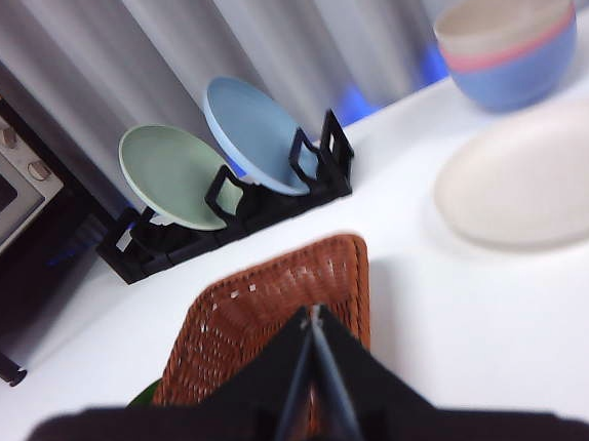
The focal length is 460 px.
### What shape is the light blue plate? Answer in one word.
Round

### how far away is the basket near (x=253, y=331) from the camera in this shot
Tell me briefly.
In this image, the depth of the basket near (x=253, y=331) is roughly 47.1 centimeters.

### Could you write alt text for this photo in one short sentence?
A robot gripper hovers by a brown basket on a white table, with plates in a black rack and bowls nearby.

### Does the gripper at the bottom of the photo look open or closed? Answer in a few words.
It looks closed

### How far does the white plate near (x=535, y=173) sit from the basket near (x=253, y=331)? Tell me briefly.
The straight-line distance between the basket near (x=253, y=331) and the white plate near (x=535, y=173) is 32.1 centimeters.

